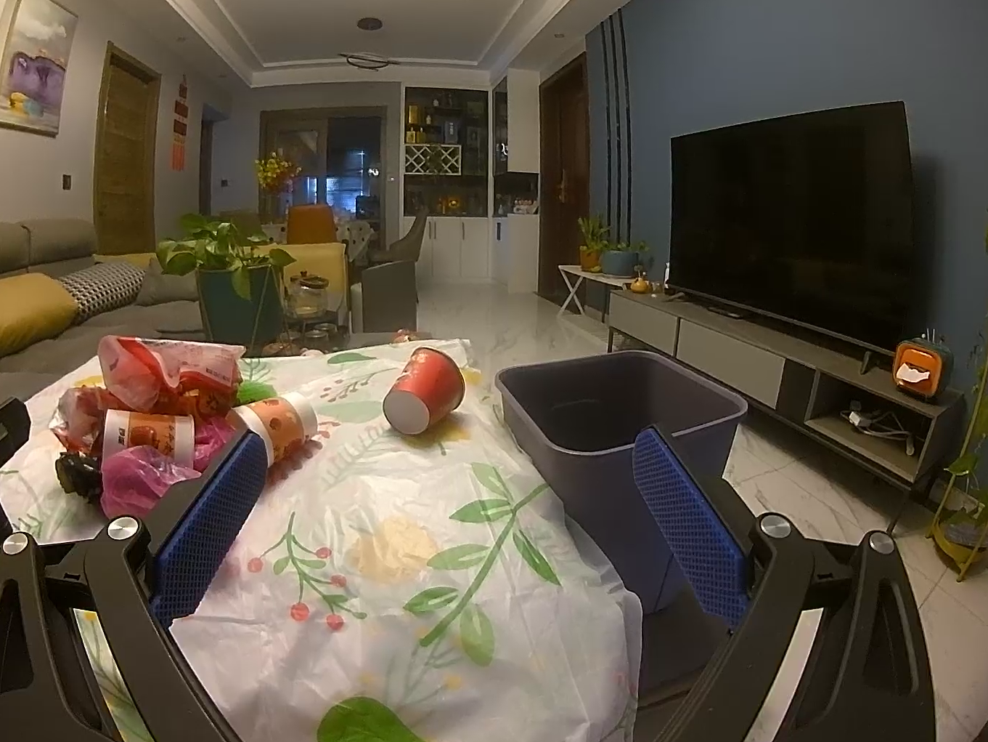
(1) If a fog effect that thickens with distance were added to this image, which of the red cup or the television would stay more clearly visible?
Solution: The red cup
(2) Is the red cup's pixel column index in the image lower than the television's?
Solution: Yes
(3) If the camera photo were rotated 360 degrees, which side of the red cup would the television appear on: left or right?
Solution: Right
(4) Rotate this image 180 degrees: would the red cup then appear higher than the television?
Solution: Yes
